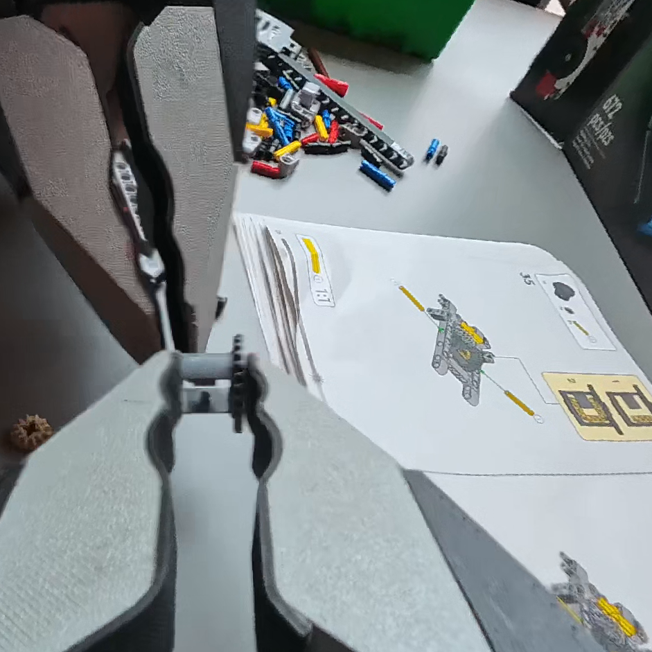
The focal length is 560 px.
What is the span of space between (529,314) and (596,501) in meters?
0.110

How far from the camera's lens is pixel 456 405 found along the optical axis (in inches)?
9.89

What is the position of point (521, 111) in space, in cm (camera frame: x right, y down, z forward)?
(14.3, -16.0, 51.0)

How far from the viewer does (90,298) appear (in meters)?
0.151

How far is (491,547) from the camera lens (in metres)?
0.083

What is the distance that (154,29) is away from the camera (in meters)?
0.156

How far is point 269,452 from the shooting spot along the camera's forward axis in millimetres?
101

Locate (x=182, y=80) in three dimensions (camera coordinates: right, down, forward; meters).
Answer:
(-0.041, -0.065, 0.160)

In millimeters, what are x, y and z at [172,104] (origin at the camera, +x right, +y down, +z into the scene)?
(-43, -59, 158)

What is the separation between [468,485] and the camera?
0.222 metres

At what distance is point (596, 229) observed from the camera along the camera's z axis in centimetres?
41.8

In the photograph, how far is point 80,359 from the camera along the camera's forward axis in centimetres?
19.4

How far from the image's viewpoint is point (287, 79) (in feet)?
1.251
